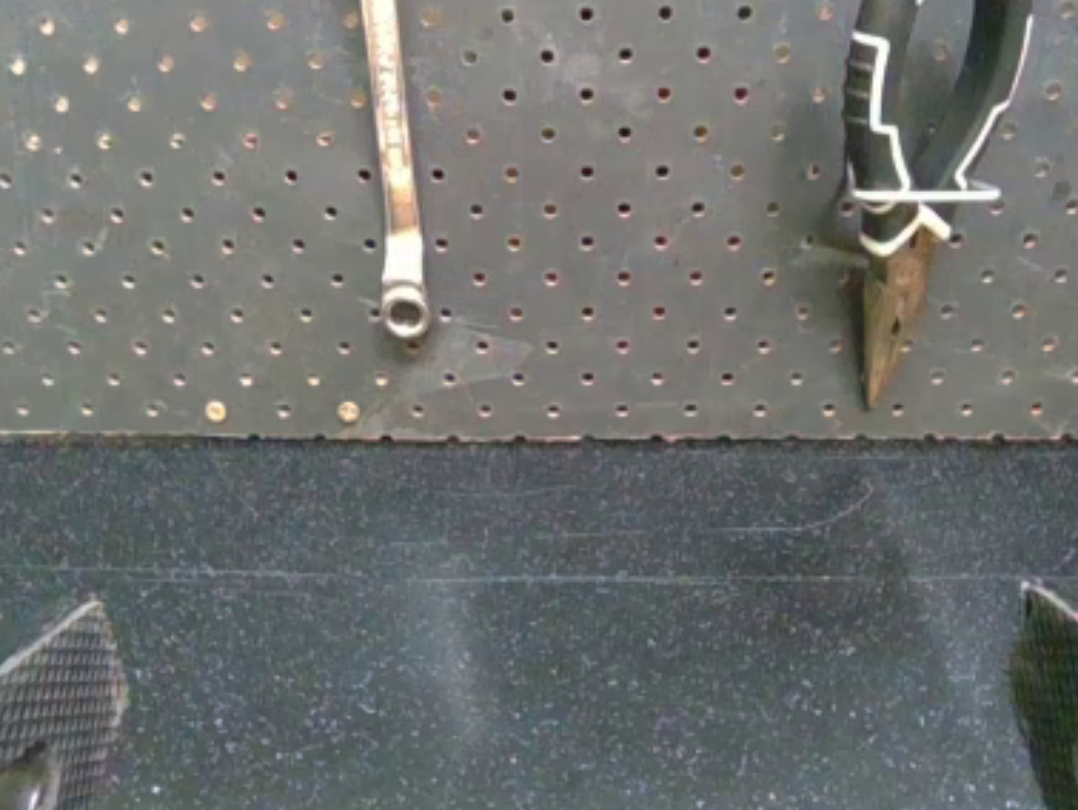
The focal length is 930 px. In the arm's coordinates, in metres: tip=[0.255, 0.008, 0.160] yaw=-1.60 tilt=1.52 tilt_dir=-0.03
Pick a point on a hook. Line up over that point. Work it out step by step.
Hook: at (925, 215)
Going straight down, the gripper lands: below the image
Gap right in the image ≈ 0.109 m
Gap up in the image ≈ 0.211 m
Image right, in the arm's axes = (cos(yaw), sin(yaw)) = (cos(-1.60), sin(-1.60)) = (-0.029, -1.000)
Image up, in the arm's axes = (-sin(yaw), cos(yaw)) = (1.000, -0.029)
Move = gap right · image right + gap up · image up = 0.109 · (-0.029, -1.000) + 0.211 · (1.000, -0.029) = (0.208, -0.115) m
Goal = tip + move = (0.255, 0.008) + (0.208, -0.115) = (0.463, -0.107) m
Distance to move = √(0.208² + (-0.115)²) = 0.238 m
Lined up to begin with (within 0.02 m)? 0.238 ≥ 0.02, so no
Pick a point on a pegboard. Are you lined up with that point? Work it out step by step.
Pegboard: at (78, 221)
Going straight down, the gripper lands: below the image
Gap right in the image ≈ -0.186 m
Gap up in the image ≈ 0.233 m
Image right, in the arm's axes = (cos(yaw), sin(yaw)) = (cos(-1.60), sin(-1.60)) = (-0.029, -1.000)
Image up, in the arm's axes = (-sin(yaw), cos(yaw)) = (1.000, -0.029)
Move = gap right · image right + gap up · image up = -0.186 · (-0.029, -1.000) + 0.233 · (1.000, -0.029) = (0.238, 0.179) m
Goal = tip + move = (0.255, 0.008) + (0.238, 0.179) = (0.493, 0.187) m
Distance to move = √(0.238² + 0.179²) = 0.298 m
Lined up (within 0.02 m)? 0.298 ≥ 0.02, so no
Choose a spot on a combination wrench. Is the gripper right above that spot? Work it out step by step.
Combination wrench: at (380, 64)
Going straight down, the gripper lands: below the image
Gap right in the image ≈ -0.069 m
Gap up in the image ≈ 0.236 m
Image right, in the arm's axes = (cos(yaw), sin(yaw)) = (cos(-1.60), sin(-1.60)) = (-0.029, -1.000)
Image up, in the arm's axes = (-sin(yaw), cos(yaw)) = (1.000, -0.029)
Move = gap right · image right + gap up · image up = -0.069 · (-0.029, -1.000) + 0.236 · (1.000, -0.029) = (0.238, 0.062) m
Goal = tip + move = (0.255, 0.008) + (0.238, 0.062) = (0.493, 0.070) m
Distance to move = √(0.238² + 0.062²) = 0.246 m
Lined up (within 0.02 m)? 0.246 ≥ 0.02, so no
